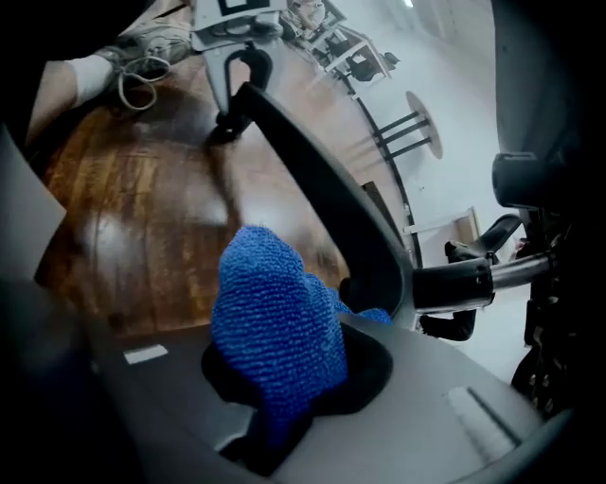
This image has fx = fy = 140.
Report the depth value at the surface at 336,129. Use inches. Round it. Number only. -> 24
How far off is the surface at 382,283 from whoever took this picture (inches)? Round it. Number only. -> 5
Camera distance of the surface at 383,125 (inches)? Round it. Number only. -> 72
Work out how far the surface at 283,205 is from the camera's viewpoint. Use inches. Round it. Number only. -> 10
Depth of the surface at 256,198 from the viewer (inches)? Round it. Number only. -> 9
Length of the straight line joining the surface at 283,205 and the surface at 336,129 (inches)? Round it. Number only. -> 26
